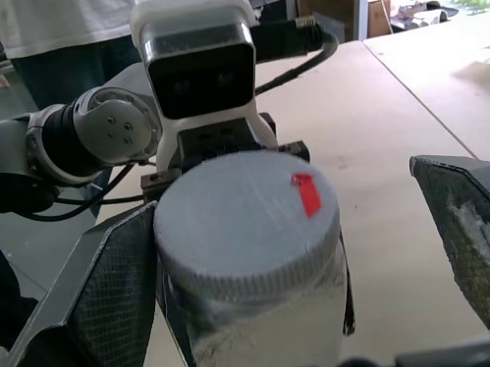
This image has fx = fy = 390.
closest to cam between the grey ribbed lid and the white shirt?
the grey ribbed lid
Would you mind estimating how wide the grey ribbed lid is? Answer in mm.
~43 mm
